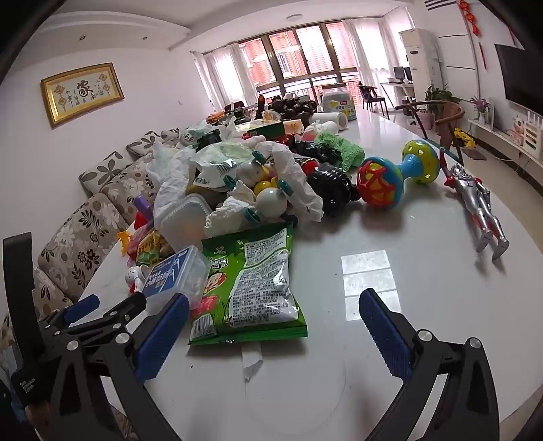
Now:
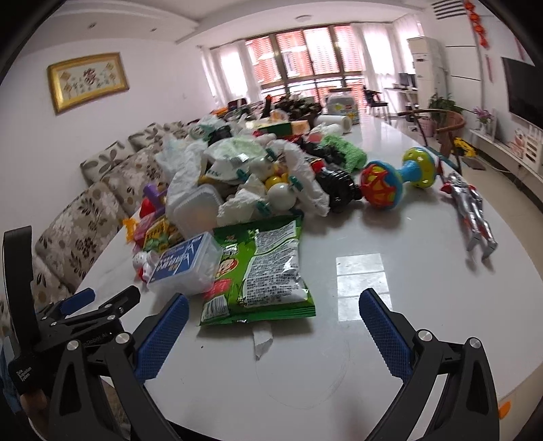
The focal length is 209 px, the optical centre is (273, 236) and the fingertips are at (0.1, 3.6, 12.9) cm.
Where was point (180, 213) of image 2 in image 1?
[167, 225]
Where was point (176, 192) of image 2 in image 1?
[163, 203]
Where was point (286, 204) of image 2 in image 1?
[276, 210]
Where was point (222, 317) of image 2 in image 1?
[210, 336]
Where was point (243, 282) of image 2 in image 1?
[229, 300]
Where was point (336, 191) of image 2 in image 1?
[330, 193]
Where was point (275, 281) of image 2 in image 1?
[262, 299]
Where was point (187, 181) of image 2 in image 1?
[174, 192]
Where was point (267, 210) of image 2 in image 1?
[256, 219]
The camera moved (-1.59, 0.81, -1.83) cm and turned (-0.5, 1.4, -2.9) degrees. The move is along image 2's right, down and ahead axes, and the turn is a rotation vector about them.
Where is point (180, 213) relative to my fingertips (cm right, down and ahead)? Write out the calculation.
Match in image 1: (167, 225)
Lens distortion: too large to triangulate
Depth by eye ≈ 25.1 cm
Right of the camera ≈ -12.1 cm
Down from the camera ≈ -3.0 cm
From the fingertips = (right, down, depth) - fingertips = (-12.1, -3.0, 25.1) - (0.1, 3.6, 12.9) = (-12.2, -6.6, 12.2) cm
Is that point where the fingertips would close? no
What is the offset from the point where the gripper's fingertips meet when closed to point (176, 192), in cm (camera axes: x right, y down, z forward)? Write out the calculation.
Match in image 1: (163, 203)
Lens distortion: too large to triangulate
Depth by eye ≈ 26.6 cm
Right of the camera ≈ -13.6 cm
Down from the camera ≈ -6.1 cm
From the fingertips = (right, down, depth) - fingertips = (-13.6, -6.1, 26.6) - (0.1, 3.6, 12.9) = (-13.7, -9.7, 13.7) cm
Is that point where the fingertips would close? no
